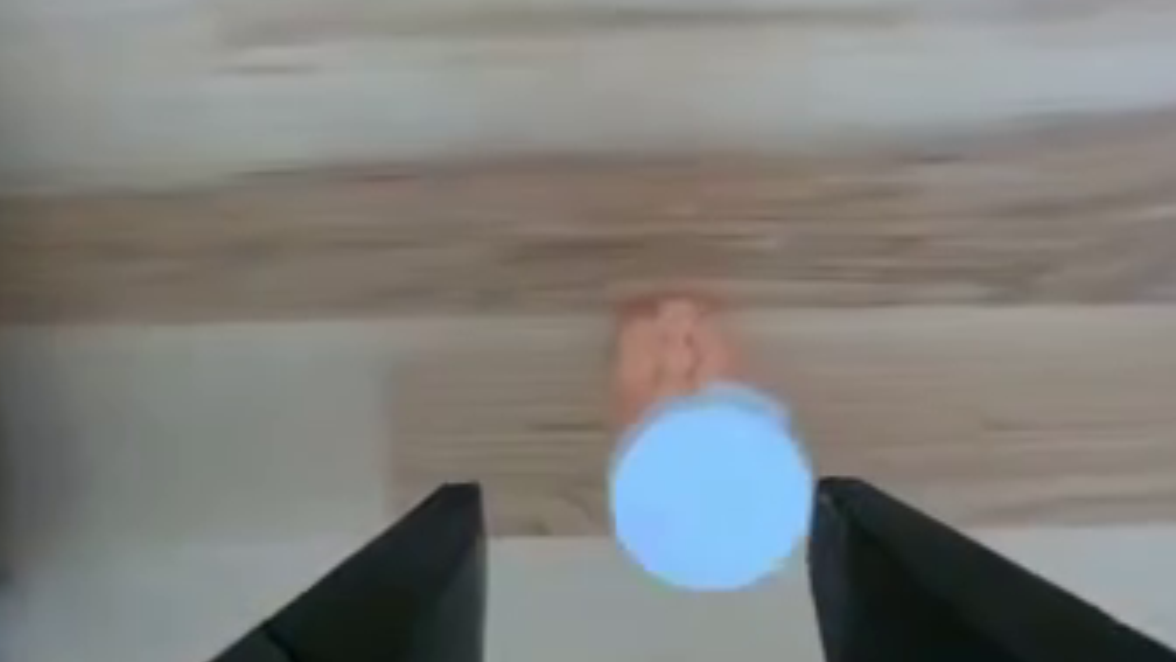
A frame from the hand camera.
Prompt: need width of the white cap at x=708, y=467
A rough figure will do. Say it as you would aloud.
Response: twenty-seven millimetres

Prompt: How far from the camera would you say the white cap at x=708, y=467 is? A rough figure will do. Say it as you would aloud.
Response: one hundred forty-eight millimetres

